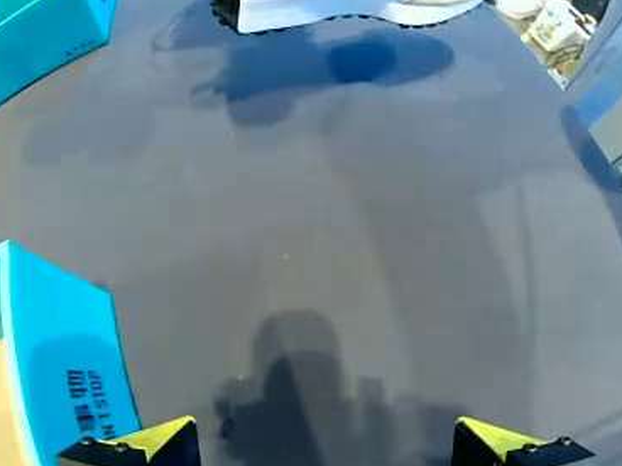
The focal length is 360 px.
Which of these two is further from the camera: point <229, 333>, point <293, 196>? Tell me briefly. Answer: Of point <229, 333> and point <293, 196>, the more remote from the camera is point <293, 196>.
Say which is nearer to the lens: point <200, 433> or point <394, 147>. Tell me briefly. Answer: Looking at point <200, 433> and point <394, 147>, the camera sits closer to point <200, 433>.
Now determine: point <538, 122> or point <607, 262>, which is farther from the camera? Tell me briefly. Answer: Of point <538, 122> and point <607, 262>, the more remote from the camera is point <538, 122>.
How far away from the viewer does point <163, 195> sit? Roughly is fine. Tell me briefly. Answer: Point <163, 195> lies at roughly 33 cm from the camera.
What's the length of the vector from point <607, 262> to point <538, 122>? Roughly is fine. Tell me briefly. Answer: The estimated distance from point <538, 122> to point <607, 262> is 20 cm.
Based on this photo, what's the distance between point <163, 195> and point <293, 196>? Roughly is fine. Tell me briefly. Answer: Going straight from point <163, 195> to point <293, 196> covers 13 cm.
